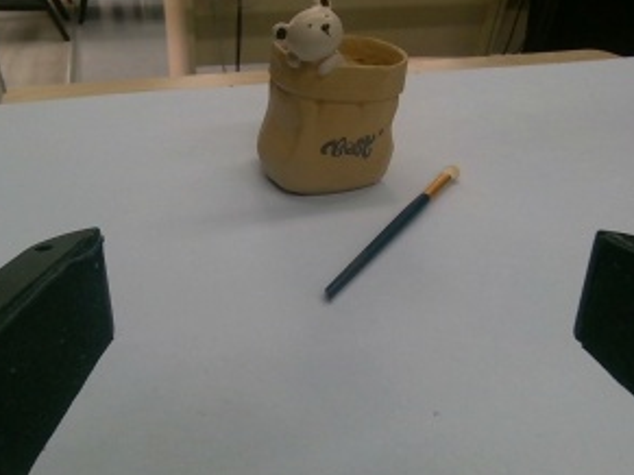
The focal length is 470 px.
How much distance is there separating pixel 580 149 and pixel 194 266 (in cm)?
31.5

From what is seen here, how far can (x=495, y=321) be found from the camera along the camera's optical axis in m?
0.216

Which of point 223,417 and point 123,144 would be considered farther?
point 123,144

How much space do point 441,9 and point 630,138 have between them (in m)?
1.568

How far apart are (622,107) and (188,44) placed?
4.554ft

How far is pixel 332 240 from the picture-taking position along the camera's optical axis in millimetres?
254

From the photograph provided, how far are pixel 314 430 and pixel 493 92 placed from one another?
0.411 meters

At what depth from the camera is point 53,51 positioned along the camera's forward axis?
2697 mm

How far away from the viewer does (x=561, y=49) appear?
1476mm

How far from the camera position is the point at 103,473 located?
0.479 feet

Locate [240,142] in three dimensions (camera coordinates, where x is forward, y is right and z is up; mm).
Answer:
(338, -55, 68)

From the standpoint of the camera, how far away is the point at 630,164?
0.363 metres

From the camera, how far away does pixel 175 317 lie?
0.658 ft

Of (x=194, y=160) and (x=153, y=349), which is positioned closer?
(x=153, y=349)

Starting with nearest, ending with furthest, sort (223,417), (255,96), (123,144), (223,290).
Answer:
(223,417), (223,290), (123,144), (255,96)

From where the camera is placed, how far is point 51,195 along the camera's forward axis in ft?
0.870

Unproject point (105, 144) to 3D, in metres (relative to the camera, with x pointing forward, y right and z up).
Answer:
(0.322, -0.147, 0.064)

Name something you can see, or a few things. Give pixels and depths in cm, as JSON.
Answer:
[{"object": "pot", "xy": [332, 114], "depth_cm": 25.5}]
